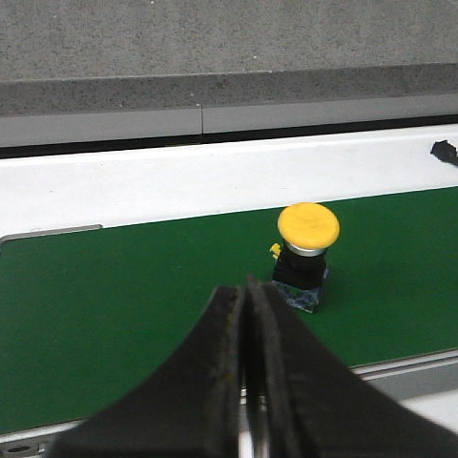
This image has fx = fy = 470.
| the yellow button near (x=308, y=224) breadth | 1.4 in |
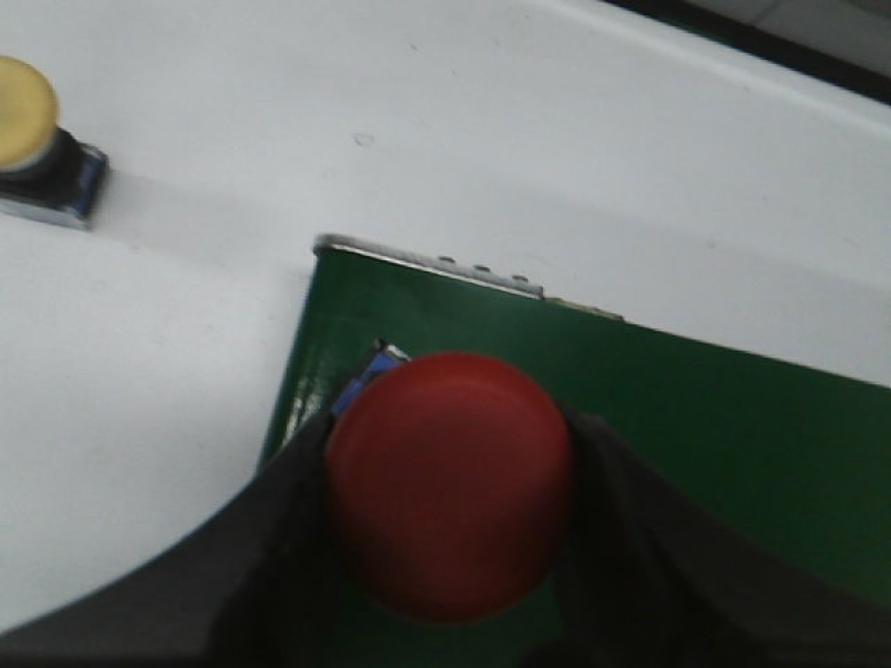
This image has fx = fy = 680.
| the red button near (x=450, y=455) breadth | 1.5 in |
